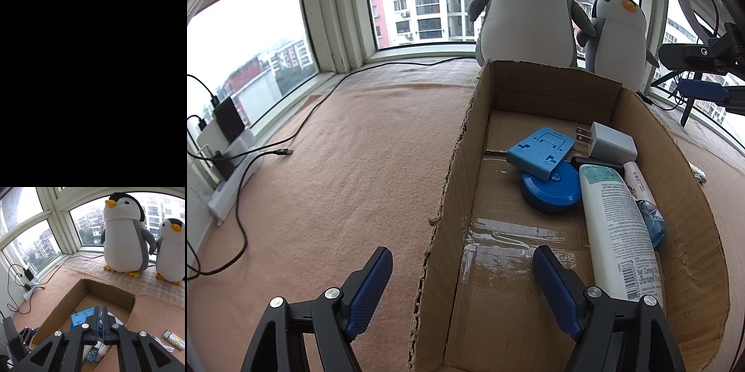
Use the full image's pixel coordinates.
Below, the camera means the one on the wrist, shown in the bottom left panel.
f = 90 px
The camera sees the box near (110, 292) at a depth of 21.7 cm.
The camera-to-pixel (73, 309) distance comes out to 25.4 cm.
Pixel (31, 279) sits 42.7 cm from the camera.
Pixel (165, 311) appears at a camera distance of 16.2 cm.
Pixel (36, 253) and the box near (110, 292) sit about 53.8 cm from each other.
